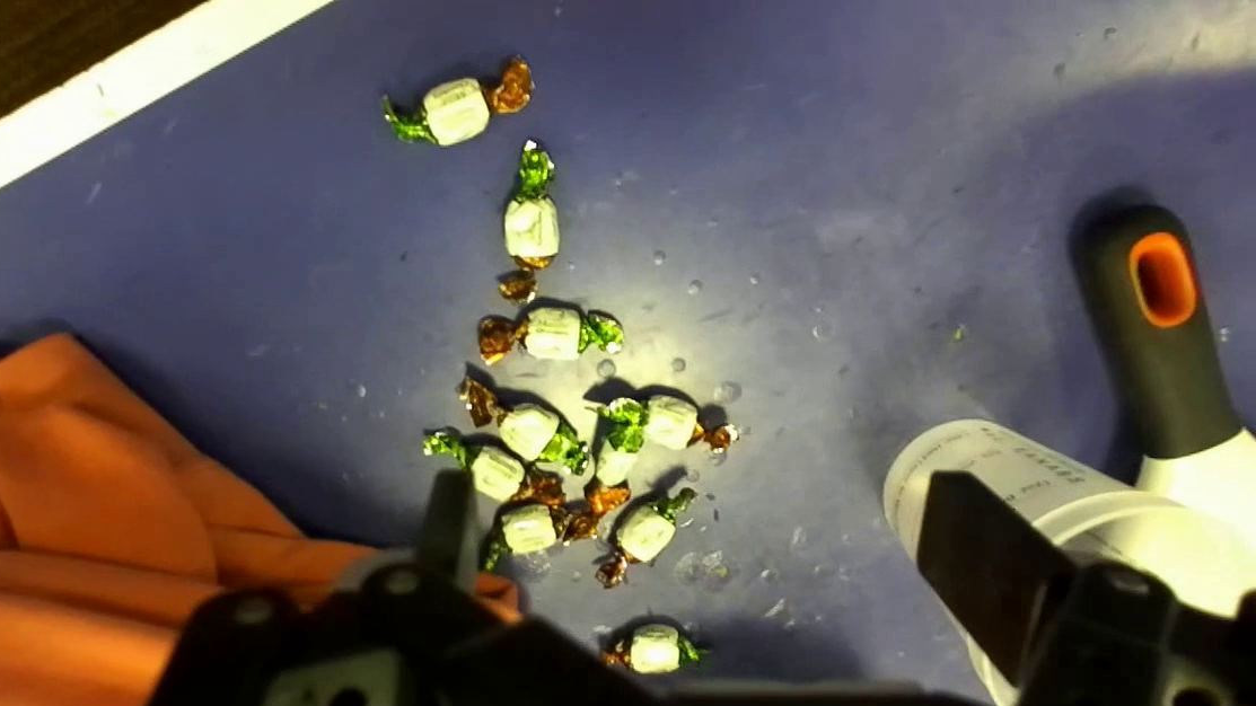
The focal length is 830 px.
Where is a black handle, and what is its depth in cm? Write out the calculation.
Pixel: (1133, 255)
Endpoints: (1120, 211), (1191, 454)
Span in pixels = sqrt((1191 - 1120)^2 + (454 - 211)^2) = 253 px
Physical span ≈ 11.1 cm
Depth = focal length * physical span / span in pixels = 830 * 11.1 / 253 = 36.4 cm
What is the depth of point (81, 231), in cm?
31.5
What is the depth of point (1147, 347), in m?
0.345
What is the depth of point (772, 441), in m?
0.361
